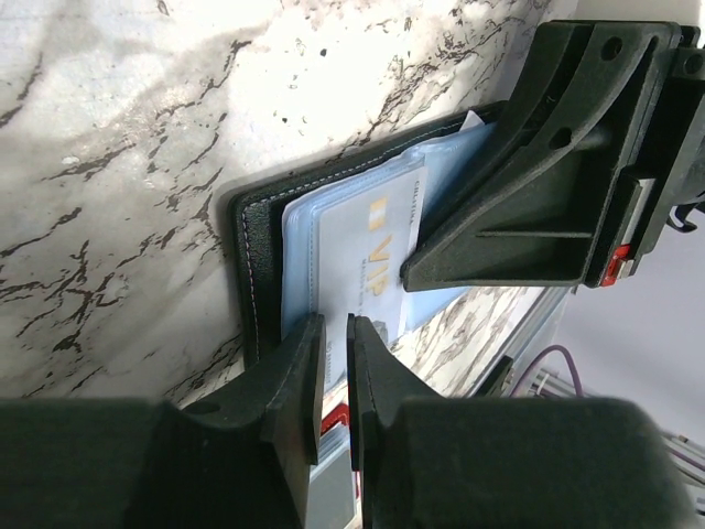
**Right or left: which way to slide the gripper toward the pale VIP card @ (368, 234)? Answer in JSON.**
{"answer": "right"}

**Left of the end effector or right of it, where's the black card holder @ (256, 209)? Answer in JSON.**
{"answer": "left"}

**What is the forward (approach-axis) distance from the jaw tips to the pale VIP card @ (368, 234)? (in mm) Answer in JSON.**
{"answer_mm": 27}

